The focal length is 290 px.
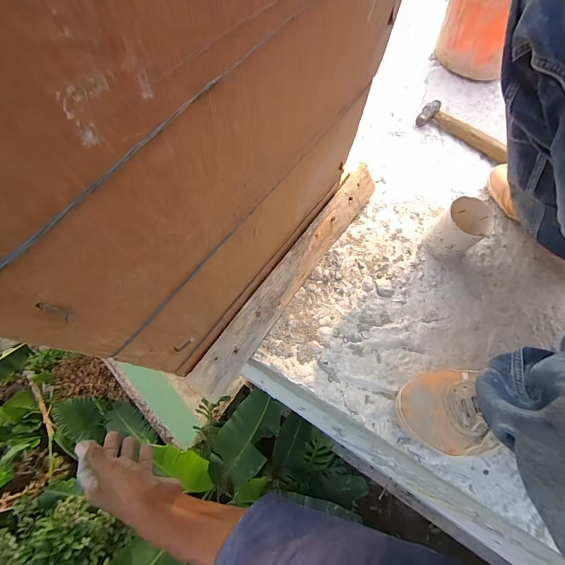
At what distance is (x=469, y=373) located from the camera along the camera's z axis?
16.54 inches

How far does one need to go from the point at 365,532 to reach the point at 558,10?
1.733ft

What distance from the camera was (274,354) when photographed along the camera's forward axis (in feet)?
1.494

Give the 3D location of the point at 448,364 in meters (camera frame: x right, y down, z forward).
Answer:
(0.260, 0.129, 0.457)

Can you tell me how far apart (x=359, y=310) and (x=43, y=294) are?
0.429 metres

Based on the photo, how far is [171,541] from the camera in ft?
0.947

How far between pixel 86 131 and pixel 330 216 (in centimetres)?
42.4

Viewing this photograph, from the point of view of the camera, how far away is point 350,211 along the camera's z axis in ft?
1.711

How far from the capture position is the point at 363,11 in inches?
8.92

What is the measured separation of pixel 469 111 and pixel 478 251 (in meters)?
0.375

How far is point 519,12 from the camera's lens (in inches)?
12.71

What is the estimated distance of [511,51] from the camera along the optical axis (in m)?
0.340

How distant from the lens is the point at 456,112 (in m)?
0.673

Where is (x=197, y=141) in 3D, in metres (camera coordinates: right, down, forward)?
(-0.047, -0.078, 0.162)

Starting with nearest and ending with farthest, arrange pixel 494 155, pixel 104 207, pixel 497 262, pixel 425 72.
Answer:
pixel 104 207
pixel 497 262
pixel 494 155
pixel 425 72

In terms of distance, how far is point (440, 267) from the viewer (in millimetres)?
521

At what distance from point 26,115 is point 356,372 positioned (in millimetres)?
453

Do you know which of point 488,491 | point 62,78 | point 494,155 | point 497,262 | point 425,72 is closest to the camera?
point 62,78

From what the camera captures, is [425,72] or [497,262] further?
[425,72]

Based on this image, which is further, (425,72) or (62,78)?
(425,72)

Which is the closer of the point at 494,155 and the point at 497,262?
the point at 497,262

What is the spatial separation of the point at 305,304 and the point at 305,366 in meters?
0.100

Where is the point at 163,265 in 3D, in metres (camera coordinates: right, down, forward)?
(-0.084, -0.012, 0.206)
